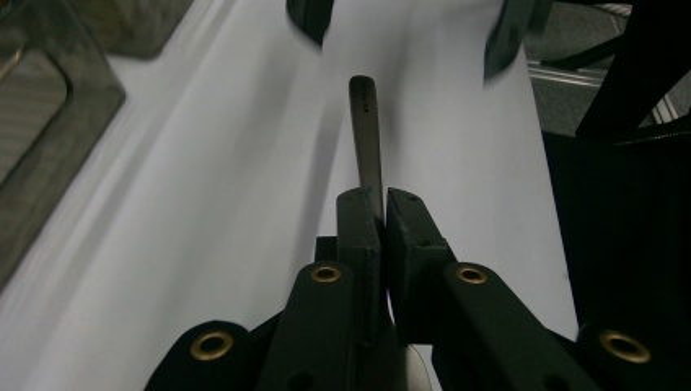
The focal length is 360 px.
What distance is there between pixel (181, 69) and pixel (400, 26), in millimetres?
approximately 167 mm

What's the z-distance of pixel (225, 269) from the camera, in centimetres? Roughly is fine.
approximately 17 cm

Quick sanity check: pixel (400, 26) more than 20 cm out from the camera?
yes

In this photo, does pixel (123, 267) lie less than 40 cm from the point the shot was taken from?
yes

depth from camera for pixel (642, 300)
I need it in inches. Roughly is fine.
approximately 10 in

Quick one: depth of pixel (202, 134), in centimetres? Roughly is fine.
approximately 22 cm

